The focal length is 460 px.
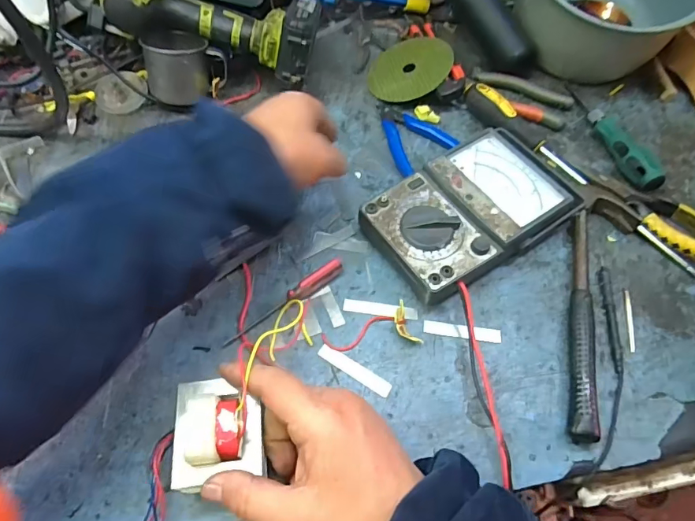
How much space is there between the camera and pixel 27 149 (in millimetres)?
494

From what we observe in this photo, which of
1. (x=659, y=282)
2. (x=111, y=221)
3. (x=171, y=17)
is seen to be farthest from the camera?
(x=171, y=17)

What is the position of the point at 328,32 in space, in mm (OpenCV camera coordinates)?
(-26, -305, 619)

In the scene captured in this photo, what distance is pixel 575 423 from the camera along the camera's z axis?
1.151 feet

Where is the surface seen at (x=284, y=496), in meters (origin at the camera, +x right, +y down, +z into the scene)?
(-0.036, 0.136, 0.266)

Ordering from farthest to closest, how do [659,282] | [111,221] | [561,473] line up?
[659,282] > [561,473] > [111,221]

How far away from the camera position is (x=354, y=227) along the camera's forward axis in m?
0.453

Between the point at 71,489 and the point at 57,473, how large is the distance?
0.017m

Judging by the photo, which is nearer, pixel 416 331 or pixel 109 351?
pixel 109 351

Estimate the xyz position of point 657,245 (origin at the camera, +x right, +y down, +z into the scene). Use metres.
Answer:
(0.302, -0.015, 0.451)

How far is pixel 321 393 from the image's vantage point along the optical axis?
0.971 ft

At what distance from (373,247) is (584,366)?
0.203 m

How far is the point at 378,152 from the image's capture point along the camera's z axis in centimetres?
51.0

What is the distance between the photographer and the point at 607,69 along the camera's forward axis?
55.6 cm

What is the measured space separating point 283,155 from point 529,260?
26.1 centimetres

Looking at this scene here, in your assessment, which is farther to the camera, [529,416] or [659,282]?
[659,282]

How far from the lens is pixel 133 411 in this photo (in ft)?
1.169

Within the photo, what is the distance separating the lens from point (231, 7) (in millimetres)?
505

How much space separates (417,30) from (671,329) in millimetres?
446

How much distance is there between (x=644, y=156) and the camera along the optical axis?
472 millimetres

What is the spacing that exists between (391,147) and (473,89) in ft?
0.403

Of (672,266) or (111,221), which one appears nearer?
(111,221)

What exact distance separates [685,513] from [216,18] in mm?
1305
